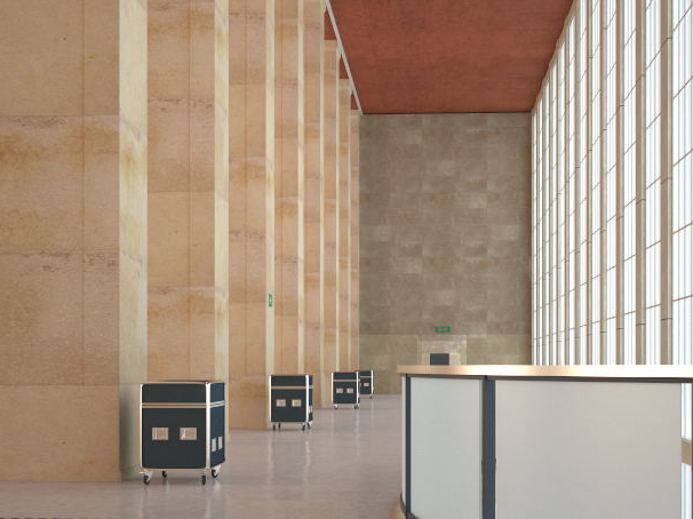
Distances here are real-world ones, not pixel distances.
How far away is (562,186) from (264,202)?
2261cm

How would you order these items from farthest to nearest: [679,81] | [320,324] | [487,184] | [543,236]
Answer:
[487,184]
[543,236]
[320,324]
[679,81]

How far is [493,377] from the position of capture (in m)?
8.32

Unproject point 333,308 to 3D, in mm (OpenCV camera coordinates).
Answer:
(-621, 2337, 48471)

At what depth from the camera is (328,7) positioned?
4513 centimetres

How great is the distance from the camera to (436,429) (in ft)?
31.2

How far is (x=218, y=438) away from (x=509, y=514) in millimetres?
8209

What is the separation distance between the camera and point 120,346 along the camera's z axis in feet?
51.2

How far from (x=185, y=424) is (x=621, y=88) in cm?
2196

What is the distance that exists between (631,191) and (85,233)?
64.0 ft

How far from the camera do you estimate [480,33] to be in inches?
1912

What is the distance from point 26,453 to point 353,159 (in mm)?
48232

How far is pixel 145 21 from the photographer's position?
17493mm

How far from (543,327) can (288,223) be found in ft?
75.7

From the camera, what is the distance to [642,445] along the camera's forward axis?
6895 millimetres

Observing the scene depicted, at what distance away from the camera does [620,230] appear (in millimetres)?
31747

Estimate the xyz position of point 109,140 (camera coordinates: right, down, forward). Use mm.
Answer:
(-3612, -1799, 15887)

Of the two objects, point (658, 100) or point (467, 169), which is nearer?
point (658, 100)

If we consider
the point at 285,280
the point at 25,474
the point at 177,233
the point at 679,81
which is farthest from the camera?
the point at 285,280

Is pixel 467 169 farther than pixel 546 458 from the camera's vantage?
Yes

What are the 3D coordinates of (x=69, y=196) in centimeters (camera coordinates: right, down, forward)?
(-424, -95, 1589)

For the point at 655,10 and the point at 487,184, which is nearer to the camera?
the point at 655,10

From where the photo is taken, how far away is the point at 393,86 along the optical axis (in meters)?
57.6
